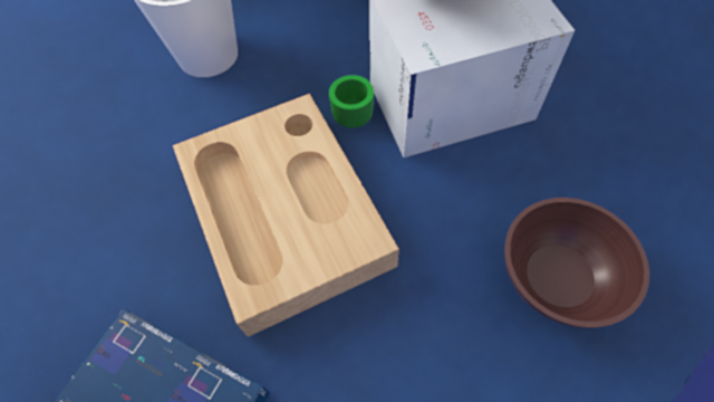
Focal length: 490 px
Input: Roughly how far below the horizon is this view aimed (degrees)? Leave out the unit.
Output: 60
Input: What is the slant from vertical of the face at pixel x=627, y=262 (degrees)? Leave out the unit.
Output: 23
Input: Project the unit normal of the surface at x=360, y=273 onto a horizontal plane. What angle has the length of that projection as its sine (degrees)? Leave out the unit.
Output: 89
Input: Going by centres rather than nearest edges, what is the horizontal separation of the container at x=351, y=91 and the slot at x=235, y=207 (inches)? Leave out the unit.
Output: 5
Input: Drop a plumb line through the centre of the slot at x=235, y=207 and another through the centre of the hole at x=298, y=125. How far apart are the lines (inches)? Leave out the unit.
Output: 3
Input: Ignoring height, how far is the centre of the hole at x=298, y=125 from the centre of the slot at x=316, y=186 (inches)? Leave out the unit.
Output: 2
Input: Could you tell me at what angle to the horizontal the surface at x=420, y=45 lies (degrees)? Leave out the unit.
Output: 0
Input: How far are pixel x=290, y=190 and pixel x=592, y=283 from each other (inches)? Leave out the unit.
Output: 8
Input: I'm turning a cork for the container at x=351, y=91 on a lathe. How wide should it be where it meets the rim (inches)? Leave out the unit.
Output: 1
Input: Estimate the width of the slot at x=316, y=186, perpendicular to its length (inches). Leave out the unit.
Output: 1
